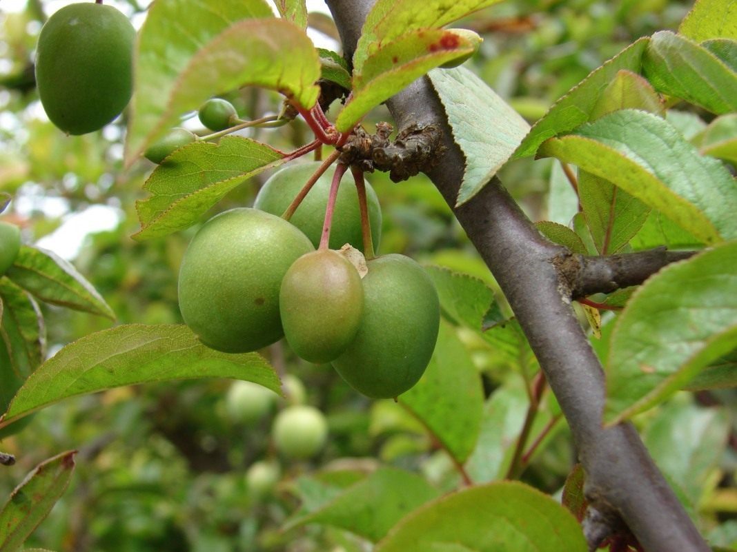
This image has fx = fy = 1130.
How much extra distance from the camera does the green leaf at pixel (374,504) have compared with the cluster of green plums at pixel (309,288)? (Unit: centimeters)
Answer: 10.1
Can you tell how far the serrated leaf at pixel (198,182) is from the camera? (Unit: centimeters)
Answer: 22.5
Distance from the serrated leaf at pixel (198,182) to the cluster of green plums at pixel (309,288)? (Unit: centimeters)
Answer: 3.7
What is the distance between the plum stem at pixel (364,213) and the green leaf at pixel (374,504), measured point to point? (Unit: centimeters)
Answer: 10.1
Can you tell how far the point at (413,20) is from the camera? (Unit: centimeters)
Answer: 20.7
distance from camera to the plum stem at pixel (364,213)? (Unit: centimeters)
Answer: 23.8
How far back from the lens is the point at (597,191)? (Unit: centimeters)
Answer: 22.3
